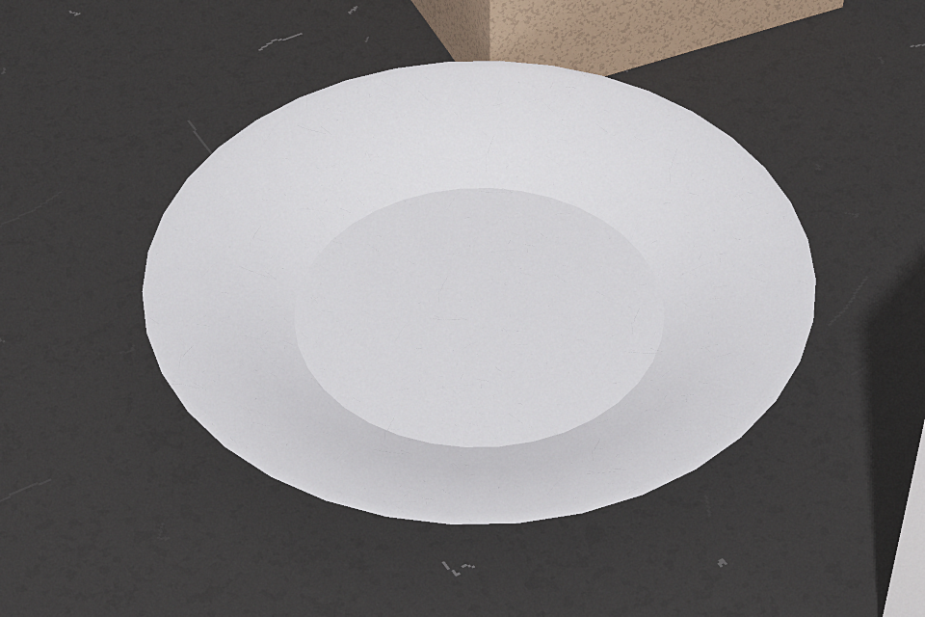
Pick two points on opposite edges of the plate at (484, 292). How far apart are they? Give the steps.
Physical span ≈ 16.5 cm
Edge pixels: (144, 300), (814, 285)
Span in the image = √((814 − 144)² + (300 − 285)²) = 670 px
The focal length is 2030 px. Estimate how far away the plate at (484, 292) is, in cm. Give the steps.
Distance = focal length × physical span ÷ span in the image = 2030 × 16.5 ÷ 670 = 50.0 cm
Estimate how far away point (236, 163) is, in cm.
53.8
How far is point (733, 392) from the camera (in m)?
0.478
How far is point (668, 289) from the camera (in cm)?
51.9
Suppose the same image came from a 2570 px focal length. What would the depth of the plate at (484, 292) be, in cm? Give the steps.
Distance = focal length × physical span ÷ span in the image = 2570 × 16.5 ÷ 670 = 63.3 cm
